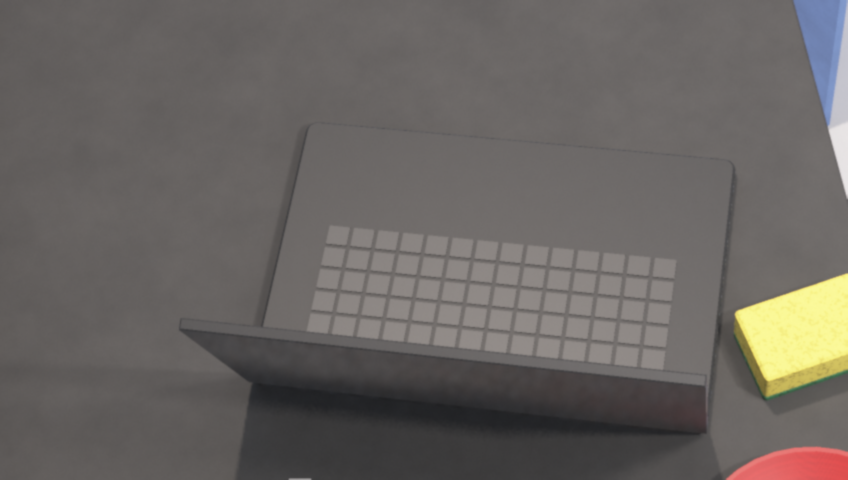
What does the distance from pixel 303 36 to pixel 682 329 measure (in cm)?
40.7

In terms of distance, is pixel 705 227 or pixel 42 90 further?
pixel 42 90

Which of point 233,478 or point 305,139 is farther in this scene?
point 305,139

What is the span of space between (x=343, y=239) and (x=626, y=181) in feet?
0.718

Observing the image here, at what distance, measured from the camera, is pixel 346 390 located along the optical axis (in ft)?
4.850

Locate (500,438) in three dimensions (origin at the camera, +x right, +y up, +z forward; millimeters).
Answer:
(55, -142, 1472)

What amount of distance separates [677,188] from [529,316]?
155mm

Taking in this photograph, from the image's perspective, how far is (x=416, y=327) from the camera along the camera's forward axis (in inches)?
59.39

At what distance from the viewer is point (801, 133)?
62.06 inches

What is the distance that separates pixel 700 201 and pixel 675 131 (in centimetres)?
7.4

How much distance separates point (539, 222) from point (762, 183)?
173 millimetres

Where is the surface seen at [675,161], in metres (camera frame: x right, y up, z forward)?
(0.191, 0.060, 1.560)

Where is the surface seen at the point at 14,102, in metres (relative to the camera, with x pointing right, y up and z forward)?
(-0.331, 0.111, 1.660)

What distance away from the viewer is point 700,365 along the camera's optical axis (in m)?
1.473

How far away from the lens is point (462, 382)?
4.480 feet

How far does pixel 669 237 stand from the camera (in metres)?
1.528

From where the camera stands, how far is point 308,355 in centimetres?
133.9

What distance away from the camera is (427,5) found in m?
1.670

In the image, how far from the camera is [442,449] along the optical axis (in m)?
1.472

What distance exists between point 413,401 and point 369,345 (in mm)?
209
